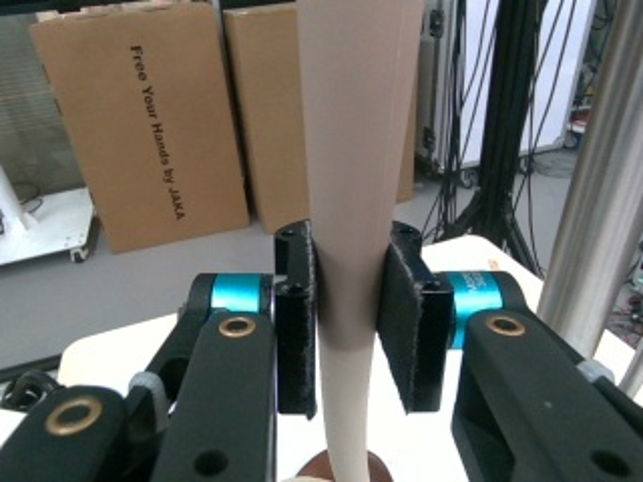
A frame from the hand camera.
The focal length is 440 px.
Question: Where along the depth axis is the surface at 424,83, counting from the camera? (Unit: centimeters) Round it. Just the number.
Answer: 204

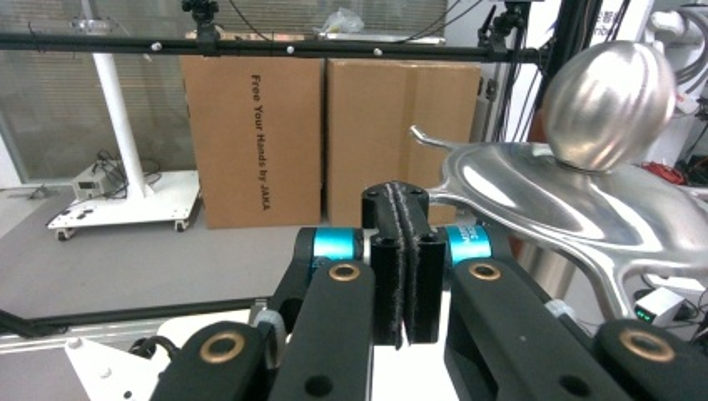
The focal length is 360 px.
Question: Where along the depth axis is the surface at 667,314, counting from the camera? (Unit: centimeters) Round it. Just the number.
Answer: 135

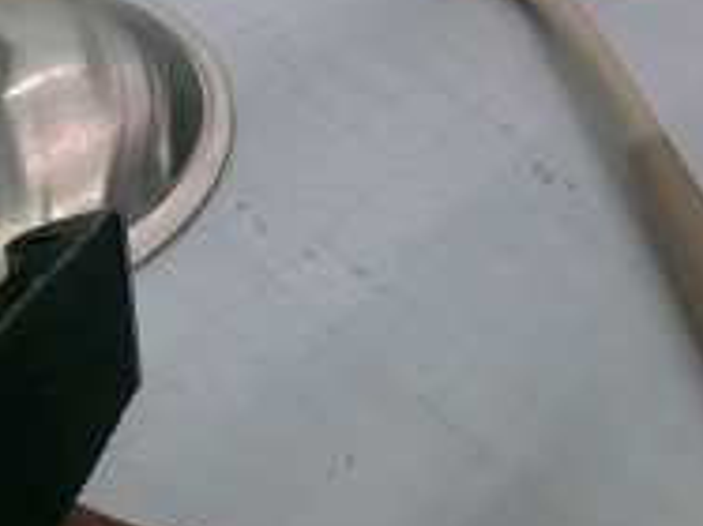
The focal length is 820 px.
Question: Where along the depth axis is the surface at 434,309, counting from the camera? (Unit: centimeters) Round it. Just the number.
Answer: 22

